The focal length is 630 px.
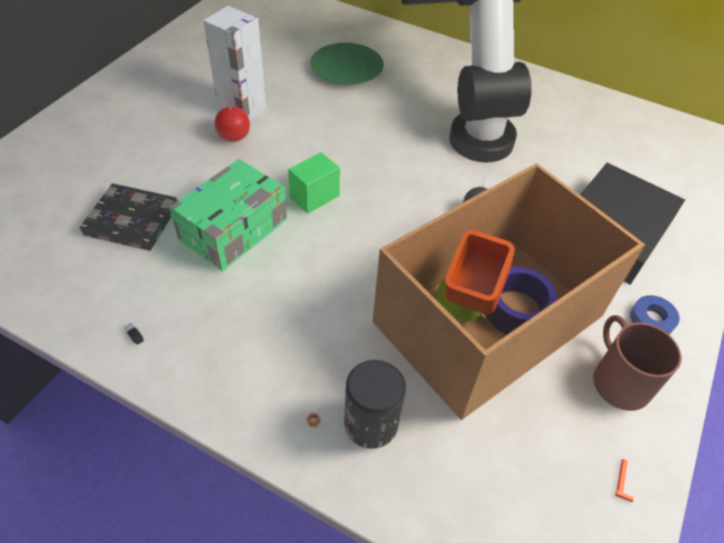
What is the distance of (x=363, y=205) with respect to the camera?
1.115 m

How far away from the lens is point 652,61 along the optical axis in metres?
1.287

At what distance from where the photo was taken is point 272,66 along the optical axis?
1369mm

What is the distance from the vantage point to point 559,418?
2.864 feet

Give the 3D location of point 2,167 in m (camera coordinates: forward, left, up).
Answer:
(1.136, 0.647, 0.186)

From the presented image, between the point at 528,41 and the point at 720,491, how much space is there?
113.8 centimetres

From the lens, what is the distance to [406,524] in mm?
775

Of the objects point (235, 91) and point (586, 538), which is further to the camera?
point (235, 91)

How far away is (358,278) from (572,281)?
13.30 inches

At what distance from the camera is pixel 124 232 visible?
1023 mm

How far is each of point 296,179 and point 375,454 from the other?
476mm

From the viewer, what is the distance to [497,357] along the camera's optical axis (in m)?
0.769

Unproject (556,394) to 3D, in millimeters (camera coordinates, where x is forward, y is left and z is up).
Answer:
(897, -276, -174)

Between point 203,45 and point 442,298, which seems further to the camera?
point 203,45

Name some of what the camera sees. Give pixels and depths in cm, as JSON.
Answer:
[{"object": "hex key", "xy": [622, 482], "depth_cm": 81.2}, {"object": "block", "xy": [314, 182], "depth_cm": 105.1}, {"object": "bin", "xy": [479, 271], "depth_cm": 91.0}, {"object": "mug", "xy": [641, 354], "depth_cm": 90.7}]

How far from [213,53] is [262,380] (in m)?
0.628

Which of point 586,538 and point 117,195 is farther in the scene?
point 117,195

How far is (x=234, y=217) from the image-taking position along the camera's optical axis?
97.7 cm
